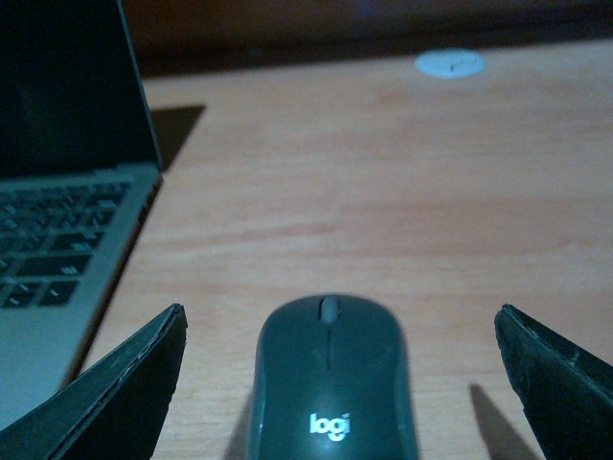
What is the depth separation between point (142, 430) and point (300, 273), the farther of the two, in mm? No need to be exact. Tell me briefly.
Around 126 mm, I think.
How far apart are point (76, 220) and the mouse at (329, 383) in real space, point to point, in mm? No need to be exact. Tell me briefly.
I get 203 mm.
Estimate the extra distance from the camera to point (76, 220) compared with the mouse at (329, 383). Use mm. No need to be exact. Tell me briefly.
Roughly 128 mm farther from the camera.
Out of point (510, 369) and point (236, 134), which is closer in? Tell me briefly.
Point (510, 369), by the look of it.
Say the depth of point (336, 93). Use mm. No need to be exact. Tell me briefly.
About 357 mm from the camera.
